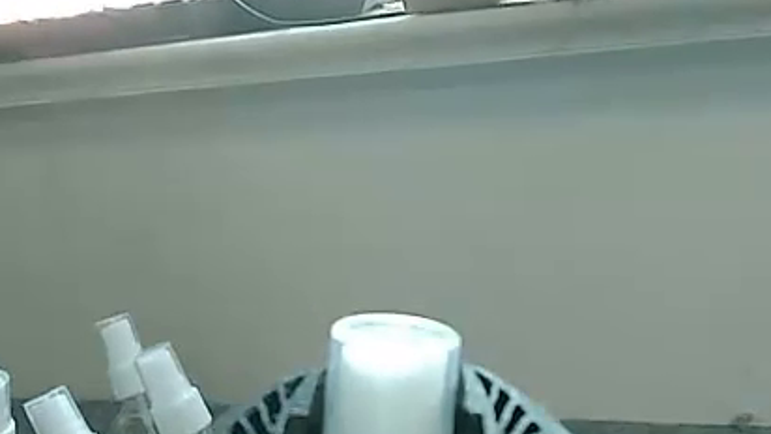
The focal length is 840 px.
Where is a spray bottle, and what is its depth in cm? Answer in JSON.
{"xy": [178, 405], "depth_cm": 36.5}
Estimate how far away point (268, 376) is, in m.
0.61
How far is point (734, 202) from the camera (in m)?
0.47
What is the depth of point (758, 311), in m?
0.48
